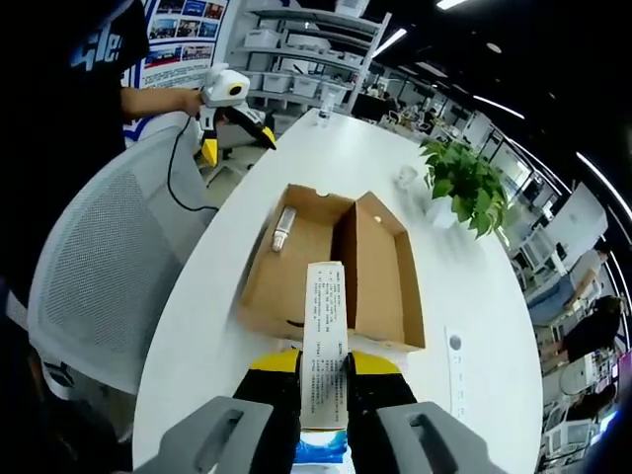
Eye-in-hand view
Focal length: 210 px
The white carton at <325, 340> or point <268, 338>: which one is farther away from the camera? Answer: point <268, 338>
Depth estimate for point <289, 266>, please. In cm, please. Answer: approx. 40.0 cm
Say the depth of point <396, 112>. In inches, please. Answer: approx. 174.8 in
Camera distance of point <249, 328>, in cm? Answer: approx. 29.7 cm
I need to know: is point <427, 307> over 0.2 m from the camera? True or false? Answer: true
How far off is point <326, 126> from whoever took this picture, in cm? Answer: approx. 103.2 cm
